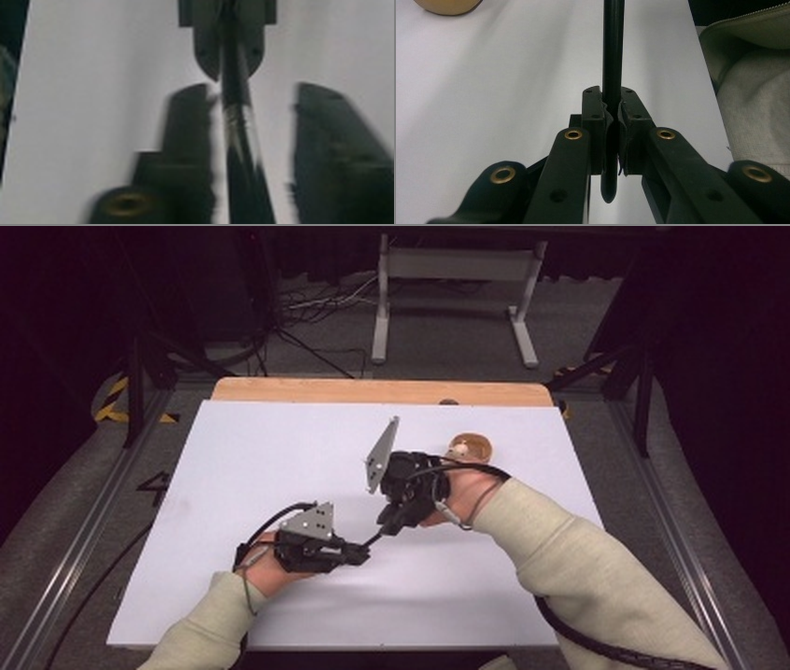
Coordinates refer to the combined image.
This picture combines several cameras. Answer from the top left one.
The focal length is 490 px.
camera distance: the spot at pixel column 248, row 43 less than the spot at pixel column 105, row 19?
Yes.

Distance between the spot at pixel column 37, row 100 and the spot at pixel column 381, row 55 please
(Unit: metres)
My estimate is 0.175 meters.

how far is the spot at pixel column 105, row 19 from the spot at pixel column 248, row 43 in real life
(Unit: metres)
Roughly 0.114 meters in a straight line.

